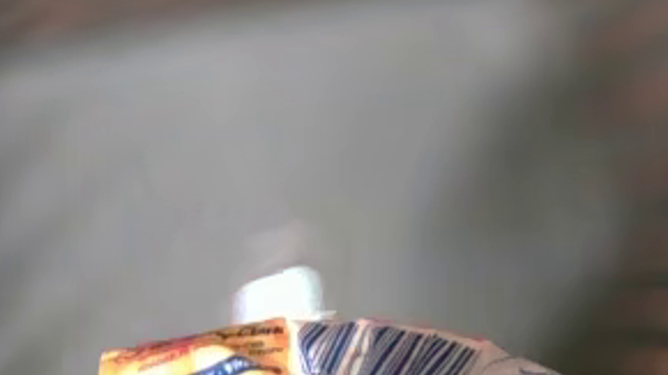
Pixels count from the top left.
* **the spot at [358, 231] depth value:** 36.6 centimeters
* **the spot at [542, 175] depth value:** 38.6 centimeters
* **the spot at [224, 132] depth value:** 35.8 centimeters
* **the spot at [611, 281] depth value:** 38.3 centimeters
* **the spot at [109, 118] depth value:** 35.0 centimeters
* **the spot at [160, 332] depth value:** 34.6 centimeters
